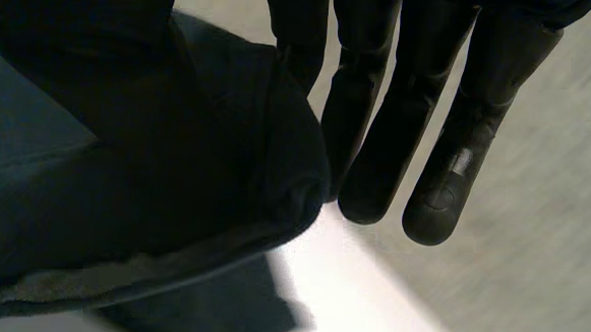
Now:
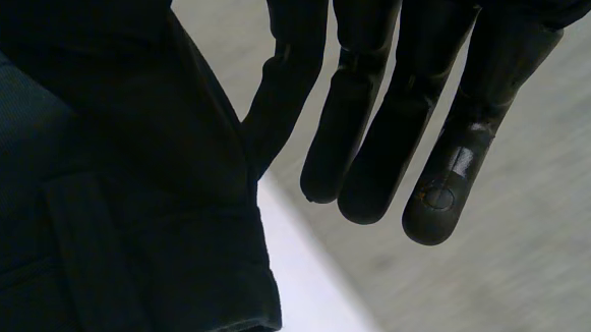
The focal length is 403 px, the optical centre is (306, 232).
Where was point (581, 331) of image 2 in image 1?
[537, 206]
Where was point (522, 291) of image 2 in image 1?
[483, 179]
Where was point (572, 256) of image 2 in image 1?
[524, 139]
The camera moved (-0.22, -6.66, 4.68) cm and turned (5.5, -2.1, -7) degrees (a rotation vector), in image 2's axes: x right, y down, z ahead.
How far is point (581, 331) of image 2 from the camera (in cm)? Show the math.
In image 1: (537, 206)
Lens distortion: small
With the camera's turn undone = (537, 206) rotated by (-5.5, 2.1, 7) degrees = (557, 274)
Parallax in y = 274 - 331 = -57 px
Pixels from centre = 274 - 232 = 42 px
Depth = (focal length * move down - pixels from centre * move ahead) / parallax = (403 * (-6.66) - 42 * 4.68) / (-57) = (-2683.98 - 196.56) / (-57) = -2880.54 / (-57) = 50.5 cm
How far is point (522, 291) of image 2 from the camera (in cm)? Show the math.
In image 1: (483, 179)
Lens distortion: small
With the camera's turn undone = (483, 179) rotated by (-5.5, 2.1, 7) degrees = (503, 240)
Parallax in y = 240 - 291 = -51 px
Pixels from centre = 240 - 232 = 8 px
Depth = (focal length * move down - pixels from centre * move ahead) / parallax = (403 * (-6.66) - 8 * 4.68) / (-51) = (-2683.98 - 37.44) / (-51) = -2721.42 / (-51) = 53.4 cm
